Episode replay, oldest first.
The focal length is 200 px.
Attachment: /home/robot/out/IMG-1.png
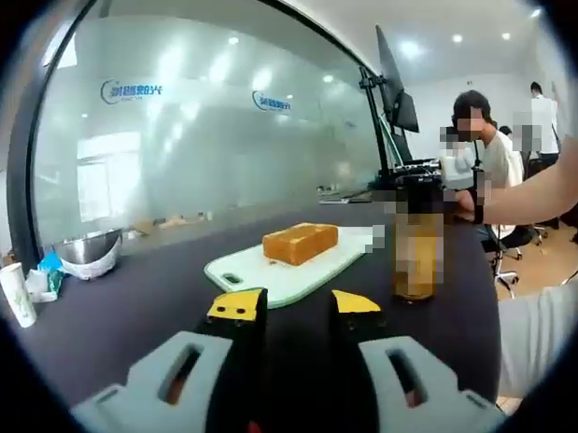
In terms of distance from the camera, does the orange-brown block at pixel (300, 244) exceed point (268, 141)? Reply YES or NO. NO
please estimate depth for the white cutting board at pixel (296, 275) About 240 mm
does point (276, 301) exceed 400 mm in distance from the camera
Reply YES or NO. NO
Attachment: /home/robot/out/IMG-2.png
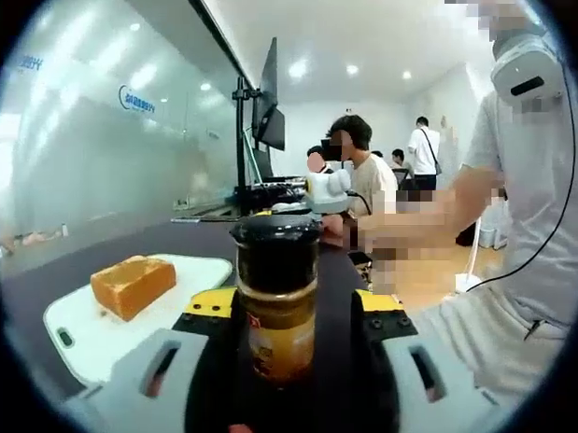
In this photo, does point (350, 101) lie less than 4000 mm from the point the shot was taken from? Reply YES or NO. YES
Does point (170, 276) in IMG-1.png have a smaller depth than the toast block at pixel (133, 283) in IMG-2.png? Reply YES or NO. NO
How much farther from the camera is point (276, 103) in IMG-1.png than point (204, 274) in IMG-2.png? 617 mm
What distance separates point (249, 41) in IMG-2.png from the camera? About 1366 mm
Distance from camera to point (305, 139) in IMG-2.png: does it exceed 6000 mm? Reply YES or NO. NO
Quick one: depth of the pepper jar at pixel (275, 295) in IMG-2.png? About 73 mm
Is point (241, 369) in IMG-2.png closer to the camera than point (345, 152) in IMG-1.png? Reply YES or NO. YES
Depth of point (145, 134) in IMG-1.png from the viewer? About 478 mm
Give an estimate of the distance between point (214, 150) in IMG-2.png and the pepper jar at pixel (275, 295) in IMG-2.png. About 1549 mm
